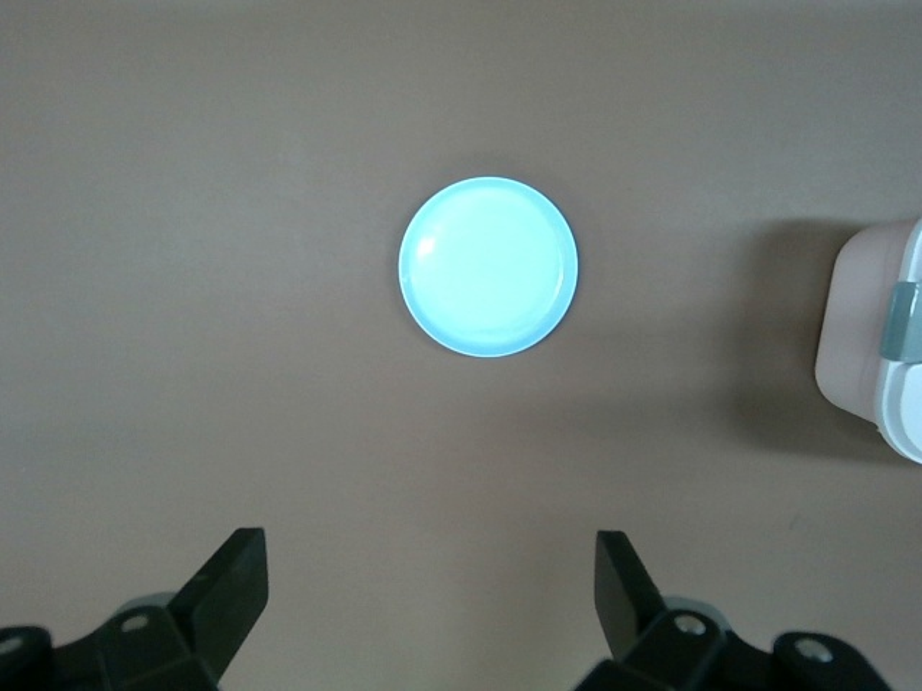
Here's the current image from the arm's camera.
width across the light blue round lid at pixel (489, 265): 0.185 meters.
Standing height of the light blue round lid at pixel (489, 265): 0.016 meters.
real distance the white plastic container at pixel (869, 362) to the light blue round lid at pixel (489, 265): 0.367 meters.
